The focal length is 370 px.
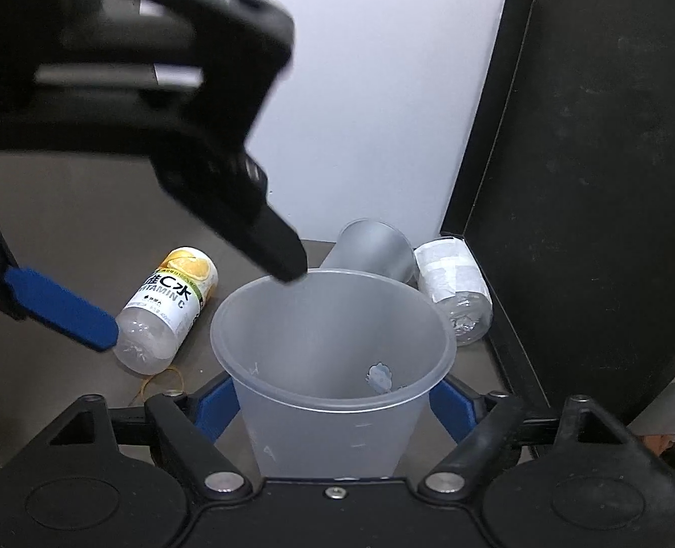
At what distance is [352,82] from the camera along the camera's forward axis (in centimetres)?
42.4

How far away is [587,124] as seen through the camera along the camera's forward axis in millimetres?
259

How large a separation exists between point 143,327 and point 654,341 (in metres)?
0.382

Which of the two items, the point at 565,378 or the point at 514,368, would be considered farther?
the point at 514,368

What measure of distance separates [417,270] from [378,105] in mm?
216

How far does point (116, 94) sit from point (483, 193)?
45.8 cm

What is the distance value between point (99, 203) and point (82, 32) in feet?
1.101

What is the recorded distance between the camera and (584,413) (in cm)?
7.6

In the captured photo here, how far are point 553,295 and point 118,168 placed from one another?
0.447 m

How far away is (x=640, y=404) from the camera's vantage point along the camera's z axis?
175 mm

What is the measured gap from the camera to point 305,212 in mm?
532

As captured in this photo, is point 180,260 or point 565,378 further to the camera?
point 180,260

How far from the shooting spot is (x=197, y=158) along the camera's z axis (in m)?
0.066

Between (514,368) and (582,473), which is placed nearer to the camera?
(582,473)

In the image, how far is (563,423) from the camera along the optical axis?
0.074 m

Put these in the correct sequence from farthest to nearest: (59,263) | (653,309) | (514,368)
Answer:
(514,368), (59,263), (653,309)

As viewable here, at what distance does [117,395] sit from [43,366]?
7.2 cm

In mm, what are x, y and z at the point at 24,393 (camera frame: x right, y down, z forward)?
(-241, 89, 203)

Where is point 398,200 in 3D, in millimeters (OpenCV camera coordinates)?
(82, -100, 501)

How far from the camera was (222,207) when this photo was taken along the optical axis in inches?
3.14

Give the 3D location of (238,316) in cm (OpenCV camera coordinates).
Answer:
(-3.6, 1.5, 13.4)

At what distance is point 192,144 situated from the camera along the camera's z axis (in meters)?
0.062

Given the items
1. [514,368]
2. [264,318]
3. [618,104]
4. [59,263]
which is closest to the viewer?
[264,318]
